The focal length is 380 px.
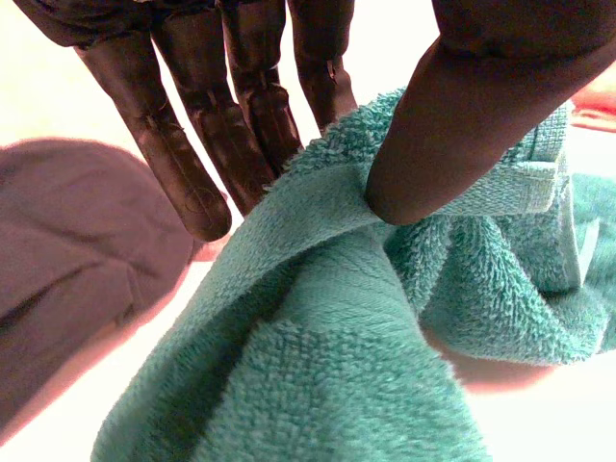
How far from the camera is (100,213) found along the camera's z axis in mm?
307

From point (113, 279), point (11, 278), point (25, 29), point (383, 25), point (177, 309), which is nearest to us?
point (11, 278)

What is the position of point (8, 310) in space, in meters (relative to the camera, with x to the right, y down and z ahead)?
(-0.168, 0.043, 0.210)

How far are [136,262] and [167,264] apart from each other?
0.089 ft

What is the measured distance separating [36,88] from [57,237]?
0.407m

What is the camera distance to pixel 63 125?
1.914ft

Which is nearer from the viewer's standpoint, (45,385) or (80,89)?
(45,385)

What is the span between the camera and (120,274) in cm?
26.4

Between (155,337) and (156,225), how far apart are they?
0.097 m

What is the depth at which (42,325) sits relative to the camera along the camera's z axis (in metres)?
0.222

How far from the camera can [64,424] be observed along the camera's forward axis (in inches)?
8.97

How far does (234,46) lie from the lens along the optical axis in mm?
137

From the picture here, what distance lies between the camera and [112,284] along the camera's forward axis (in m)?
0.255

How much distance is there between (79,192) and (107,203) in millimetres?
22

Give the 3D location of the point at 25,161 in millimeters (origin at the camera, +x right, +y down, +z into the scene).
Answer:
(-220, -57, 291)

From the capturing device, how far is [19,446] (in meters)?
0.219

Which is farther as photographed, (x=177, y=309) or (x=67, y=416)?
(x=177, y=309)

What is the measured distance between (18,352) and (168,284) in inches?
4.35

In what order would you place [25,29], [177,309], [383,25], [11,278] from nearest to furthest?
[11,278]
[177,309]
[25,29]
[383,25]

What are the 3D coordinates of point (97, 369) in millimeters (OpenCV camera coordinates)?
(-146, 94, 260)

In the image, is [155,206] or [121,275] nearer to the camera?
[121,275]

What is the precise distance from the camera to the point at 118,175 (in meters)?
0.337
